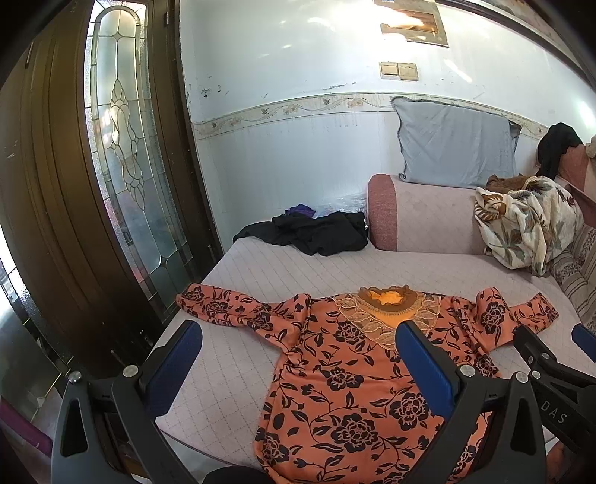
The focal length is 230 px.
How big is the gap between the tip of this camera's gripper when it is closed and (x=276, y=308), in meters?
0.43

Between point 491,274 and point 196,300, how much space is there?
3.006ft

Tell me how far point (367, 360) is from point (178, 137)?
1.15 metres

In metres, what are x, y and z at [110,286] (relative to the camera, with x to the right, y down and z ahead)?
(-0.672, 0.113, 0.619)

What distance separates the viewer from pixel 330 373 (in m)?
0.36

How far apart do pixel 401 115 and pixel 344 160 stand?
33.5 cm

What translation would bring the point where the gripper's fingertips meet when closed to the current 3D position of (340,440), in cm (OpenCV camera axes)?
(6.6, 24.5, 12.7)

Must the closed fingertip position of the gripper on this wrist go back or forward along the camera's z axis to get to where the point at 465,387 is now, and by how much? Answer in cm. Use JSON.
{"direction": "back", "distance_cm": 7.8}

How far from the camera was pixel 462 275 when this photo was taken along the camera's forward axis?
56.6cm

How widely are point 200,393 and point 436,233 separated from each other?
827 mm

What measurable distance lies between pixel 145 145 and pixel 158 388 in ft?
3.29

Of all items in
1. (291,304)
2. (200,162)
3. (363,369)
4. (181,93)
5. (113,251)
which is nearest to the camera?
(363,369)

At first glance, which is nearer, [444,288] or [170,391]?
[170,391]

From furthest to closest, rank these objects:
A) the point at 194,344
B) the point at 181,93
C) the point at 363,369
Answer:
the point at 181,93, the point at 363,369, the point at 194,344

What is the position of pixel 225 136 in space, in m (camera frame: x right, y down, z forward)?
(-0.368, -0.610, 1.019)

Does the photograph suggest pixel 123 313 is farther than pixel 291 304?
Yes

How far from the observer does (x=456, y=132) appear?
2.108 ft

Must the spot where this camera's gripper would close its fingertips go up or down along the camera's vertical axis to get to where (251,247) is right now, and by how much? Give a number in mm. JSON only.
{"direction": "up", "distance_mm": 62}

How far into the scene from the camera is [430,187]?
0.74 m

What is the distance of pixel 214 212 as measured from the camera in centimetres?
120.6

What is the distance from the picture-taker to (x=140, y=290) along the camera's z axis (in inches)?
30.06

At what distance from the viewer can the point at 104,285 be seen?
0.59 meters

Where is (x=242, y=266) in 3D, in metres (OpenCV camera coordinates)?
(-0.182, 0.039, 0.750)

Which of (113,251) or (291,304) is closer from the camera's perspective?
(291,304)

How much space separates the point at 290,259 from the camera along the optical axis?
747 millimetres

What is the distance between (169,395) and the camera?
6.8 centimetres

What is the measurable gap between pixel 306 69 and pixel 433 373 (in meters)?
1.10
